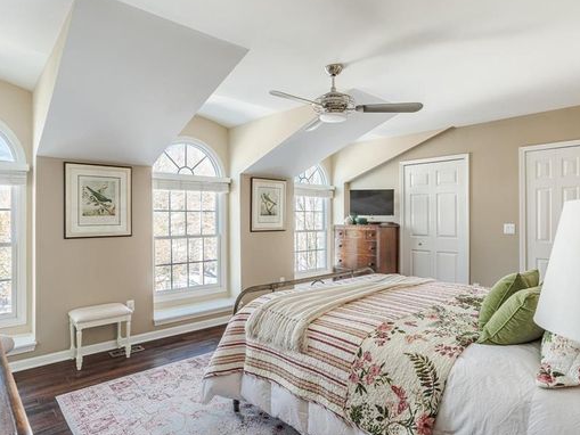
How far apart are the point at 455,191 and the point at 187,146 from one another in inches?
144

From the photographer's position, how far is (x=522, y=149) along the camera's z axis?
14.5 ft

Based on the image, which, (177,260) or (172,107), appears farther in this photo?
(177,260)

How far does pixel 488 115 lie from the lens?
4.44 m

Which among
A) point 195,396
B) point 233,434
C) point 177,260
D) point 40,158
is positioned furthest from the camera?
point 177,260

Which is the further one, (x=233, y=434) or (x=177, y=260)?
(x=177, y=260)

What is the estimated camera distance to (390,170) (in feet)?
19.0

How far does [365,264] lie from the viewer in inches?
217

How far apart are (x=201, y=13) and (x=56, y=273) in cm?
275

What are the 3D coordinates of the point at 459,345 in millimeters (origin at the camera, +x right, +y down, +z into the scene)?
(793, 598, 1710)

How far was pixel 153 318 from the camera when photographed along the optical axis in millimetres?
4141

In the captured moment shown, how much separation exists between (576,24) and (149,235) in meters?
4.14

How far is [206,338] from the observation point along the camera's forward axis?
4134mm

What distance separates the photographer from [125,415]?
256cm

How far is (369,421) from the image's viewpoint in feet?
5.57

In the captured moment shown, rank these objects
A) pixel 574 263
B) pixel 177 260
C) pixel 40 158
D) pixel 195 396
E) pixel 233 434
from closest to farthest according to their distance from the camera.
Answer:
1. pixel 574 263
2. pixel 233 434
3. pixel 195 396
4. pixel 40 158
5. pixel 177 260

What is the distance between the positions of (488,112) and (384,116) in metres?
1.23

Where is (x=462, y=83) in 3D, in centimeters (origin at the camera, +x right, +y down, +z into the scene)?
(162, -126, 341)

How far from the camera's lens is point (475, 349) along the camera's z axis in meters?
1.67

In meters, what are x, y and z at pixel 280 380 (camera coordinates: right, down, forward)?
(-0.05, 0.94, 2.13)

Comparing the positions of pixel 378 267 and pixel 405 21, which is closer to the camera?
pixel 405 21

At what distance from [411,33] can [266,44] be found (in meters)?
1.03

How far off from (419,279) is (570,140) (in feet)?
8.60
